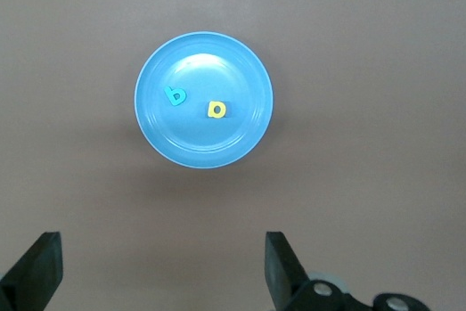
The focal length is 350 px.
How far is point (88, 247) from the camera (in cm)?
55.7
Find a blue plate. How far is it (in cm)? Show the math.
Location: (204, 92)
Endpoints: (134, 100), (272, 100)
Size in pixels = 272 - 134 = 138 px
Real size ≈ 19.6 cm
Depth = focal length * real size / size in pixels = 350 * 19.6 / 138 = 49.7 cm
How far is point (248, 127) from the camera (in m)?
0.51
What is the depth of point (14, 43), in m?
0.52
